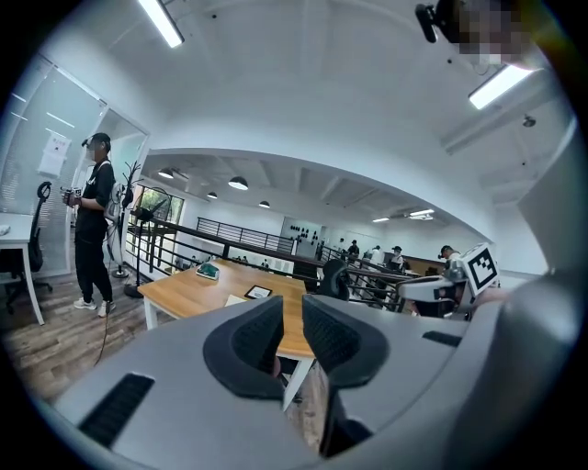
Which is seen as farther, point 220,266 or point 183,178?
point 183,178

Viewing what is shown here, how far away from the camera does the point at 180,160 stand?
4.14m

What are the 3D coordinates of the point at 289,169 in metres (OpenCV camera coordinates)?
(-0.041, -2.276, 4.881)

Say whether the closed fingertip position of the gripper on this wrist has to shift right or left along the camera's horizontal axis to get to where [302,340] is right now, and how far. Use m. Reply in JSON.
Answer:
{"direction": "right", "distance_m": 0.048}

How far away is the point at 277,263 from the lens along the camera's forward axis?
6705 mm

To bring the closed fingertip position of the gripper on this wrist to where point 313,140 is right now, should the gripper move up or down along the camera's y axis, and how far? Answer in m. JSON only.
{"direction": "up", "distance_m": 1.165}

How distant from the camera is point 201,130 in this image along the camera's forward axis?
1564mm

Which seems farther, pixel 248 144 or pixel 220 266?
pixel 248 144

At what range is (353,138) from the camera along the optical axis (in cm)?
151.0

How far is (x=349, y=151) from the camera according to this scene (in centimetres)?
150.9

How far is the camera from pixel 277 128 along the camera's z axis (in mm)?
1536

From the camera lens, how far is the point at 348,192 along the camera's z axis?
5372 mm

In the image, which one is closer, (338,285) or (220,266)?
(338,285)

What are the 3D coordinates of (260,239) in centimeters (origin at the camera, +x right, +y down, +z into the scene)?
(-162.4, 47.6, 720.3)

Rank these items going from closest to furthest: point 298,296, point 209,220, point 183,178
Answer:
point 298,296, point 183,178, point 209,220

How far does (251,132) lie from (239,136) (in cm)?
16.6

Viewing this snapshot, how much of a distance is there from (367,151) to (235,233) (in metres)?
6.94

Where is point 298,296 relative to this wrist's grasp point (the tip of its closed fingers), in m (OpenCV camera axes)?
(0.049, 0.478, 0.917)

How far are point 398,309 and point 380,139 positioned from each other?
2424mm

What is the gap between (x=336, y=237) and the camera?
7.21 meters

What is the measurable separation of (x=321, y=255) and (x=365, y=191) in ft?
12.39

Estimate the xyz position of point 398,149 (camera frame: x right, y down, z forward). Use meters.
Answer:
(1.525, -1.156, 1.492)

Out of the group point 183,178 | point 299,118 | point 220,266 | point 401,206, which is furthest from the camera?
point 401,206

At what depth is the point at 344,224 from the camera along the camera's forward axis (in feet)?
23.24

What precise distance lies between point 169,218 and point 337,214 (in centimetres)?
859.9

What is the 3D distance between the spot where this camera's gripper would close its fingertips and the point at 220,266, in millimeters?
1358

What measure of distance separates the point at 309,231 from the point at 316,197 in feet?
6.08
